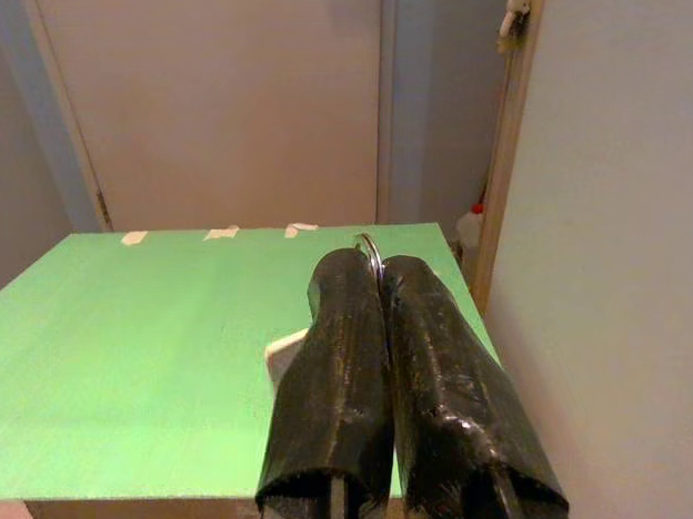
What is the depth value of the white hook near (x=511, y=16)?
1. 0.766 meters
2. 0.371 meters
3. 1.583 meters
1. 0.766 meters

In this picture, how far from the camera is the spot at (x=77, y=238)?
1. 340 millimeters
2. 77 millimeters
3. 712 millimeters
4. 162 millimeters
3. 712 millimeters

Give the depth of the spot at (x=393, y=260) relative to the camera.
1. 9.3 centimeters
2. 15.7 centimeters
1. 9.3 centimeters

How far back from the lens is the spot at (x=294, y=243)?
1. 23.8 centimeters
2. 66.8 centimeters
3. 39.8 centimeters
2. 66.8 centimeters

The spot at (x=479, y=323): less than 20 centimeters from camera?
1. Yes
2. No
2. No

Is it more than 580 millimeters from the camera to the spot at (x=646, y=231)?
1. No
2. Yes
1. No

